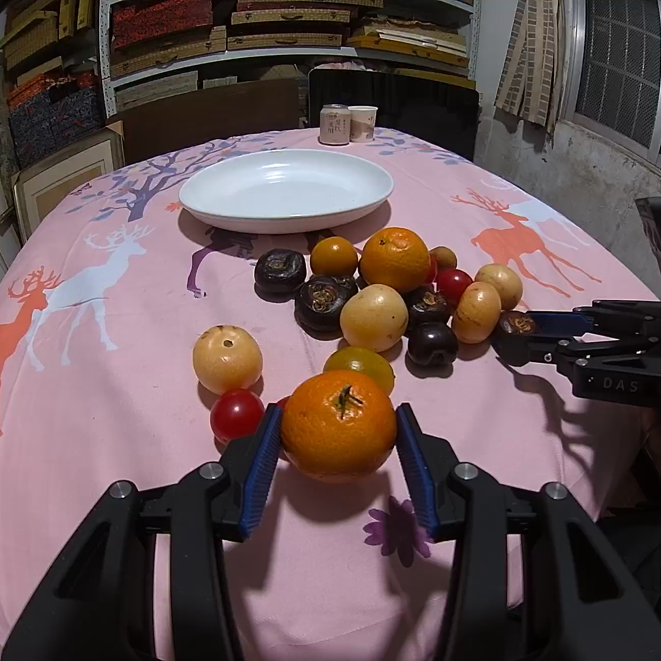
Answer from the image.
How far is the small orange at pixel (339, 424) away from the white oval plate at pixel (287, 190) in mm?
~350 mm
Give your best guess for how wide the small orange at pixel (339, 424) is. [mm]
~42 mm
From the camera's point of view, is the white oval plate at pixel (287, 190) or the small orange at pixel (339, 424) farther away?
The white oval plate
